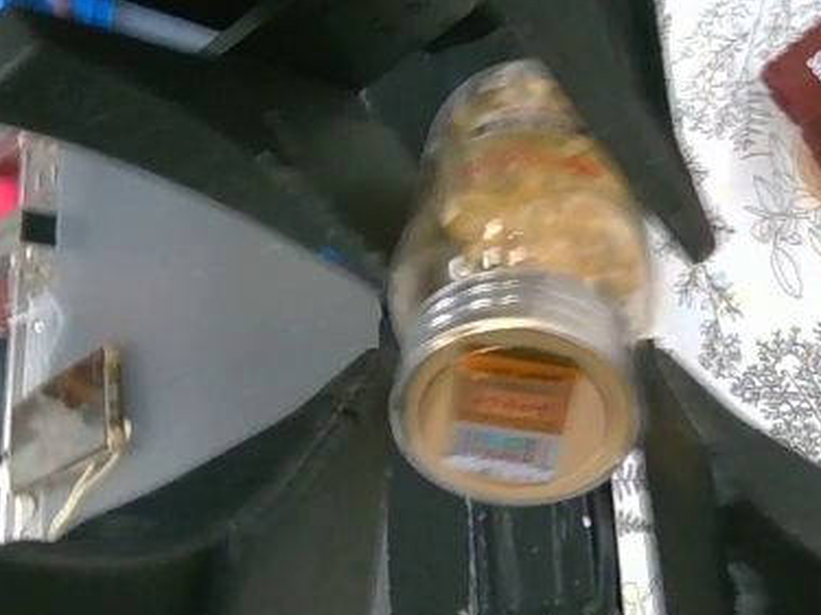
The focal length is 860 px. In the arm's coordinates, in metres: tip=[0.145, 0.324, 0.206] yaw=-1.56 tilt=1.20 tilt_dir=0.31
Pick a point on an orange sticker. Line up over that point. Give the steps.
Orange sticker: at (506, 392)
Going straight down, the gripper lands at: (516, 365)
Gap right in the image ≈ 0.008 m
Gap up in the image ≈ -0.005 m
Image right, in the arm's axes = (cos(yaw), sin(yaw)) = (cos(-1.56), sin(-1.56)) = (0.011, -1.000)
Image up, in the arm's axes = (-sin(yaw), cos(yaw)) = (1.000, 0.011)
Move = gap right × image right + gap up × image up = 0.008 × (0.011, -1.000) + (-0.005) × (1.000, 0.011) = (-0.005, -0.008) m
Target = tip + move = (0.145, 0.324) + (-0.005, -0.008) = (0.140, 0.316) m
Length of the move = √((-0.005)² + (-0.008)²) = 0.009 m
Lined up already (within 0.02 m)? 0.009 < 0.02, so yes
